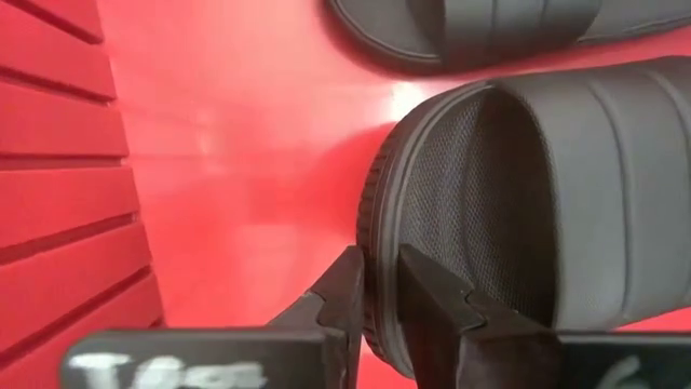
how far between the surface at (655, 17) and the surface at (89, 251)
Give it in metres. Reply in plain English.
Straight-line distance, the surface at (655, 17) to the surface at (89, 251): 0.310 metres.
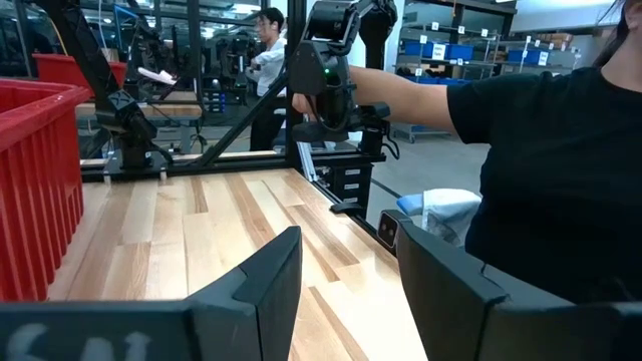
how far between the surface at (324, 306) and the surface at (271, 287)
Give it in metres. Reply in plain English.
Straight-line distance, the surface at (324, 306) to the surface at (271, 287): 0.322 metres.
